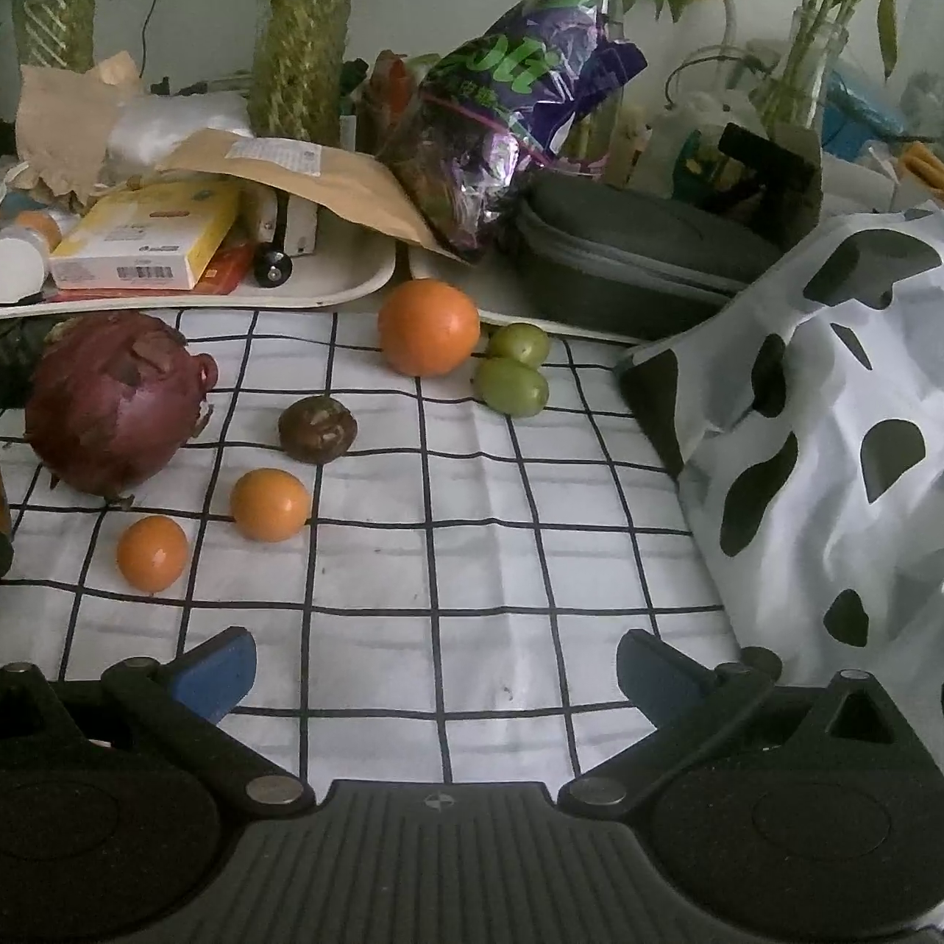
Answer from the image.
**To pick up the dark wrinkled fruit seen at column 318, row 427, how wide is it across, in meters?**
~0.035 meters

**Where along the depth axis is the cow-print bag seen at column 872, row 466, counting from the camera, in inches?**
~7.9 inches

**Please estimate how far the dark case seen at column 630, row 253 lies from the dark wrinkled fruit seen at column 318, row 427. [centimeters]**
~19.2 centimeters

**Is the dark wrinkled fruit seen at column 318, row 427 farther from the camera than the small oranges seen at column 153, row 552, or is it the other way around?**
the dark wrinkled fruit

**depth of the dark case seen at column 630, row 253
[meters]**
~0.269 meters

